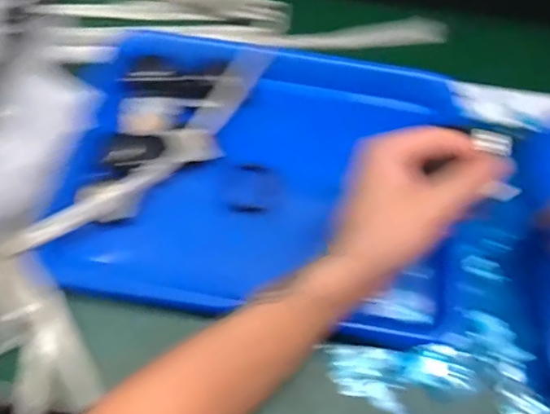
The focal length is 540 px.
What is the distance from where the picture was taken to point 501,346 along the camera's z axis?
415 mm

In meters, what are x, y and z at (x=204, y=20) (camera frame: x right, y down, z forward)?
(-0.072, -0.190, 0.553)

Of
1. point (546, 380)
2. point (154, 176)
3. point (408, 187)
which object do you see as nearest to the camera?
point (408, 187)

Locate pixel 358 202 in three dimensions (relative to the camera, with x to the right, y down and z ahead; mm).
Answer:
(52, -3, 337)

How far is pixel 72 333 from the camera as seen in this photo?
1.305ft

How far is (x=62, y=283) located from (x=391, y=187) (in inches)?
9.99

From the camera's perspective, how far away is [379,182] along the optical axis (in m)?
0.34

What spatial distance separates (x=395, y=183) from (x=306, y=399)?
0.21 meters

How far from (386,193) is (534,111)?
0.813 ft

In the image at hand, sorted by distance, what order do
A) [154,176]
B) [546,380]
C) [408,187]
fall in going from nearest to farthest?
1. [408,187]
2. [546,380]
3. [154,176]

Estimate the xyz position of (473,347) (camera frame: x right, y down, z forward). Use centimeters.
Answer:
(15.4, 10.9, 41.9)

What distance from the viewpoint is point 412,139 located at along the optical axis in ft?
1.13

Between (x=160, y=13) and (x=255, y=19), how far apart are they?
9.8 centimetres

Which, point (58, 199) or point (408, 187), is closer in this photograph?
point (408, 187)

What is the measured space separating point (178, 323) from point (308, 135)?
0.21 m

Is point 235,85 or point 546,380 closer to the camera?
point 546,380

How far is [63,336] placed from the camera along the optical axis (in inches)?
15.53

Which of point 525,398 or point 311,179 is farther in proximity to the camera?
point 311,179

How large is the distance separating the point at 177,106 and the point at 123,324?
19.4 centimetres

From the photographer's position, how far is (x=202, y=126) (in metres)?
0.47

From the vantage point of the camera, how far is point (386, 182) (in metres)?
0.34

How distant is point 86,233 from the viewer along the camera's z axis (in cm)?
43.3

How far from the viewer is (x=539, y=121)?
19.61 inches
